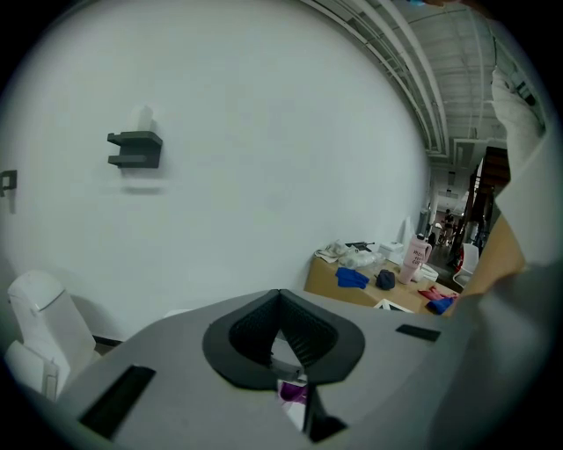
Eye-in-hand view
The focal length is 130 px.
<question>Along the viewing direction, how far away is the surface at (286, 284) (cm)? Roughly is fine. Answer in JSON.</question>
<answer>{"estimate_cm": 71}</answer>
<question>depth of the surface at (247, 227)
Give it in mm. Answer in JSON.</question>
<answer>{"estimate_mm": 530}</answer>
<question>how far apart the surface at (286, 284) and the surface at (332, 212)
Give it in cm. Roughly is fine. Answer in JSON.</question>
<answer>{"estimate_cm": 48}</answer>
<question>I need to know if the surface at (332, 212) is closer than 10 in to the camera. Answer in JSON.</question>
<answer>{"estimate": false}</answer>
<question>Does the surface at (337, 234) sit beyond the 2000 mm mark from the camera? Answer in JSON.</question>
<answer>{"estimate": false}</answer>
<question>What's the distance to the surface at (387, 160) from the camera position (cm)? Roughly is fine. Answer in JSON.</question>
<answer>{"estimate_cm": 86}</answer>
